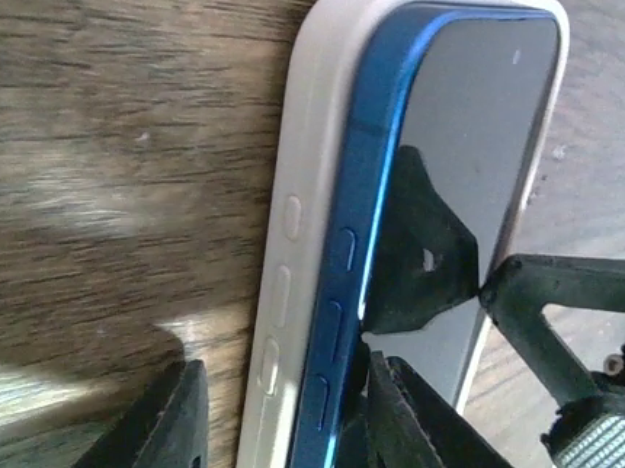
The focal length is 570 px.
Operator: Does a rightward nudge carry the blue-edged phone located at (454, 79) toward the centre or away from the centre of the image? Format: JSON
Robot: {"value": "away from the centre"}
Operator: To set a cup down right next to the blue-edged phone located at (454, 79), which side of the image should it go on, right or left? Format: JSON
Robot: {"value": "right"}
